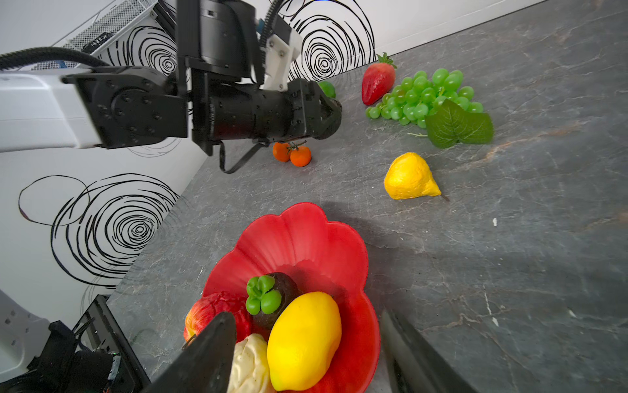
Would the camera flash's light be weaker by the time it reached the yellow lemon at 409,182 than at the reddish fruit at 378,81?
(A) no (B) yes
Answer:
(A)
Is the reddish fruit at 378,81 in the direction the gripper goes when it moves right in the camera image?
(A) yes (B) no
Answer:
(A)
